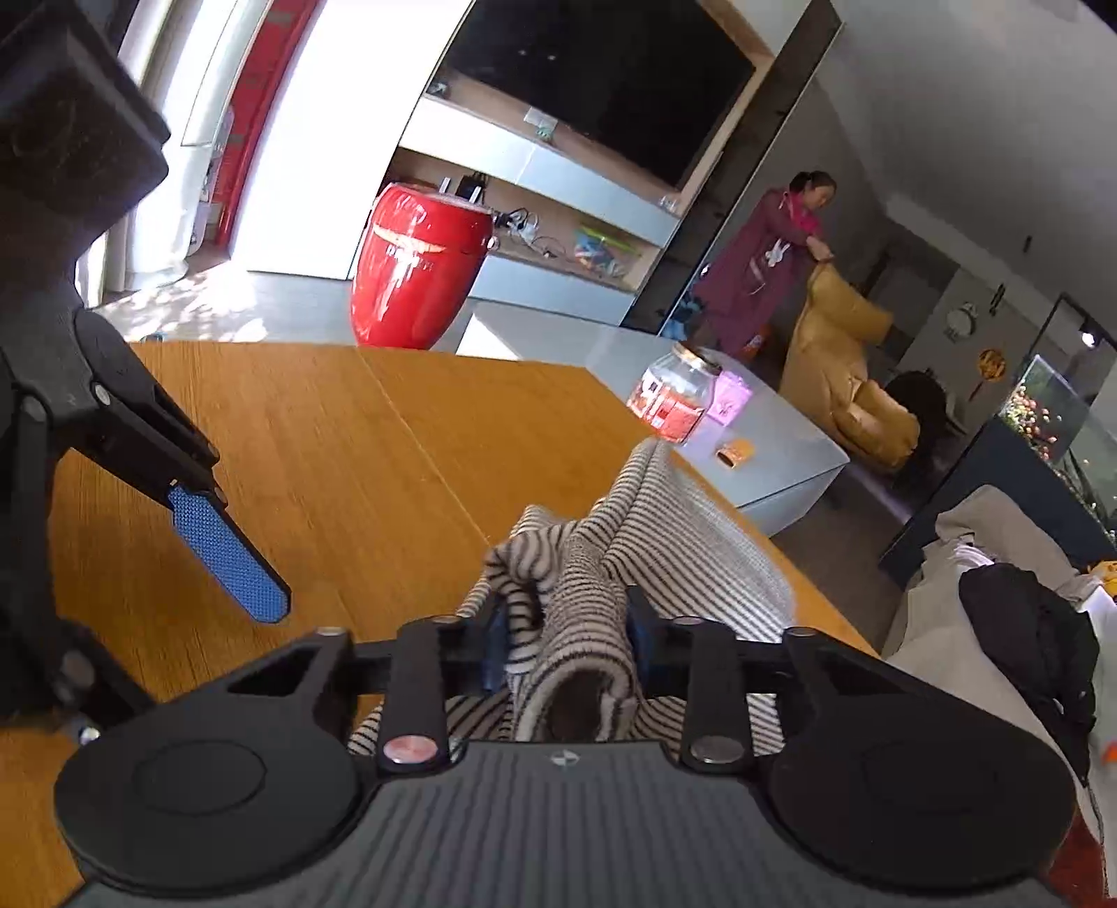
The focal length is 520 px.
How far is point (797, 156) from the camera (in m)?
2.94
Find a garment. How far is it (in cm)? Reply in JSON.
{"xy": [995, 603], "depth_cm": 83.8}
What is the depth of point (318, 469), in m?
0.25
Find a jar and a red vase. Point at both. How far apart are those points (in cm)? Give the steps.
Jar: pixel (672, 395), depth ≈ 77.9 cm
Red vase: pixel (424, 247), depth ≈ 88.0 cm
Gap in the image plane ≈ 52.1 cm
Depth gap = 88.0 − 77.9 = 10.1 cm
Distance = √(gap in the image plane² + depth gap²) = √(52.1² + 10.1²) = 53.1 cm
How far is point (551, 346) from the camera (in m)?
0.94
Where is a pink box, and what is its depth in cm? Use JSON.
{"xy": [731, 392], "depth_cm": 100.4}
